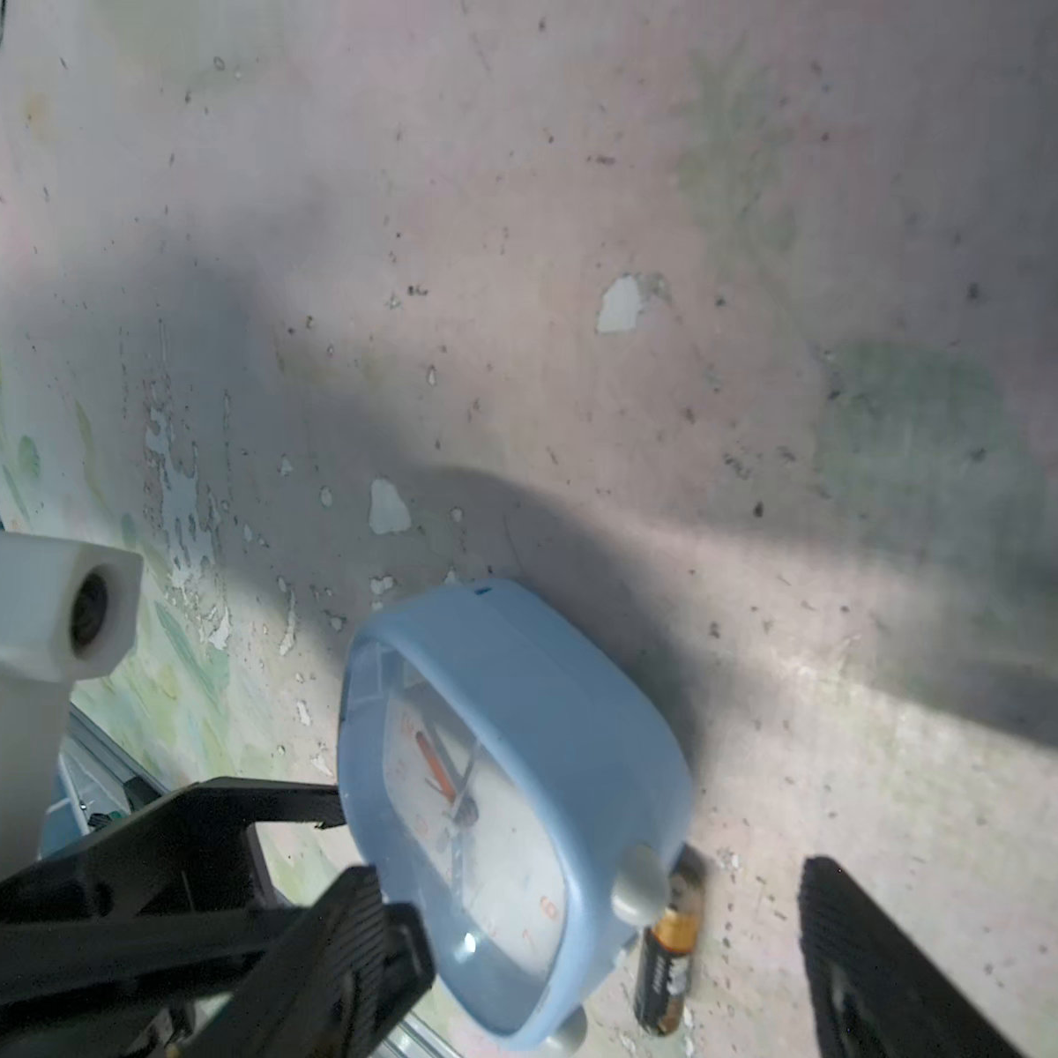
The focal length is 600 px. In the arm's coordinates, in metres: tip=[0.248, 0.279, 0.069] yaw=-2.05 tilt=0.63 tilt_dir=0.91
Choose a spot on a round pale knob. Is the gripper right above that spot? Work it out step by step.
Round pale knob: pixel (639, 883)
Where the gripper would land: (720, 708)
Error right in the image ~ -0.001 m
Error up in the image ~ -0.018 m
Image right, in the arm's axes = (cos(yaw), sin(yaw)) = (cos(-2.05), sin(-2.05)) = (-0.461, -0.887)
Image up, in the arm's axes = (-sin(yaw), cos(yaw)) = (0.887, -0.461)
Move = error right * image right + error up * image up = -0.001 * (-0.461, -0.887) + (-0.018) * (0.887, -0.461) = (-0.016, 0.009) m
New position = tip + move = (0.248, 0.279) + (-0.016, 0.009) = (0.232, 0.288) m
Distance to move = sqrt((-0.016)**2 + 0.009**2) = 0.018 m
Lined up (within 0.02 m)? 0.018 < 0.02, so yes
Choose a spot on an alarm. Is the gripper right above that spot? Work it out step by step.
Alarm: pixel (510, 758)
Where the gripper would land: (720, 708)
Error right in the image ~ -0.024 m
Error up in the image ~ 0.005 m (measured parallel to the ground, though from here the point appears below the landing spot)
Image right, in the arm's axes = (cos(yaw), sin(yaw)) = (cos(-2.05), sin(-2.05)) = (-0.461, -0.887)
Image up, in the arm's axes = (-sin(yaw), cos(yaw)) = (0.887, -0.461)
Move = error right * image right + error up * image up = -0.024 * (-0.461, -0.887) + 0.005 * (0.887, -0.461) = (0.015, 0.019) m
New position = tip + move = (0.248, 0.279) + (0.015, 0.019) = (0.263, 0.298) m
Distance to move = sqrt(0.015**2 + 0.019**2) = 0.024 m
Lined up (within 0.02 m)? 0.024 >= 0.02, so no
